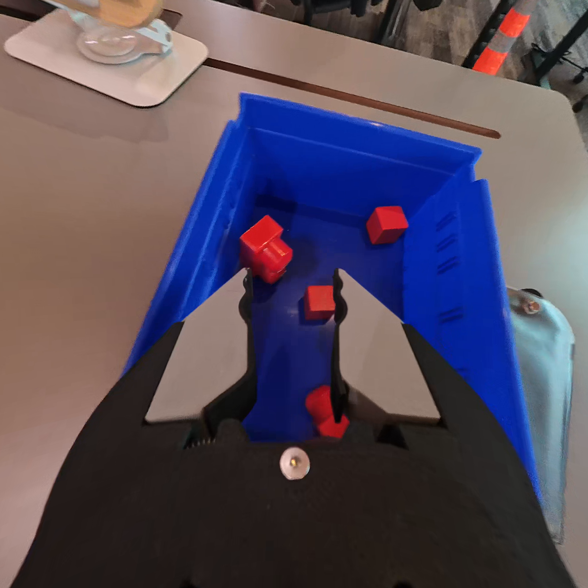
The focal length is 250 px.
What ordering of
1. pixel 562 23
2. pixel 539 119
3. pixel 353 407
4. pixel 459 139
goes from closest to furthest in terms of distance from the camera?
pixel 353 407
pixel 459 139
pixel 539 119
pixel 562 23

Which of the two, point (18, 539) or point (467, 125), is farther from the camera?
point (467, 125)

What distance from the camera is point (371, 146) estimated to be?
0.739 feet

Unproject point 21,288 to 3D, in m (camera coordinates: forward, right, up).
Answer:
(0.228, -0.251, 0.005)

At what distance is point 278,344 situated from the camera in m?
0.235

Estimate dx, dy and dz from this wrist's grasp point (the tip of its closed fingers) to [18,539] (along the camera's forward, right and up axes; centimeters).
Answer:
(1.7, -18.9, -18.3)

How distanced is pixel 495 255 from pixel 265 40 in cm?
49.2

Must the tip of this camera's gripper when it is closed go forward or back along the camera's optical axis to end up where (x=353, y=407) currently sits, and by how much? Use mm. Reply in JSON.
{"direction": "back", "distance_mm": 83}

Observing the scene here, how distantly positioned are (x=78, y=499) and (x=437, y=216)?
29.2cm

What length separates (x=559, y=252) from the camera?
0.319 m

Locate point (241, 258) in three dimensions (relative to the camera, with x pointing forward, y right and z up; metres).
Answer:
(0.233, -0.049, 0.033)

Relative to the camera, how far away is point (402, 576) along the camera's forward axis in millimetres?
37

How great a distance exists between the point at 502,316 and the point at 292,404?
17.0cm

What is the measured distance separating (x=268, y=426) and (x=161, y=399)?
0.169 metres

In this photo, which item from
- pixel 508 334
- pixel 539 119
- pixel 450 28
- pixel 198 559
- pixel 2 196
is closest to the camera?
pixel 198 559

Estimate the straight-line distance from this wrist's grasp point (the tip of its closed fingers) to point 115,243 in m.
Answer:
0.212

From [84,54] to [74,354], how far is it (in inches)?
15.95

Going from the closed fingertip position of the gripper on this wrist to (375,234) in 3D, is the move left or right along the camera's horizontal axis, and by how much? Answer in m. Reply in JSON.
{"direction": "right", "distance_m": 0.091}

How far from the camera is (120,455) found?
0.177 feet

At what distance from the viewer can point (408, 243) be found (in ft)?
0.934

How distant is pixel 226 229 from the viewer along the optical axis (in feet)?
0.695

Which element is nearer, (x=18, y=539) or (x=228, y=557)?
(x=228, y=557)

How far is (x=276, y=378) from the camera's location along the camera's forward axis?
8.83 inches

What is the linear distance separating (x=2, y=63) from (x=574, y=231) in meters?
0.790

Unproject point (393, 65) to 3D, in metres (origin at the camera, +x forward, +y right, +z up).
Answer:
(0.425, 0.172, 0.393)

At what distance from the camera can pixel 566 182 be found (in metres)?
0.369
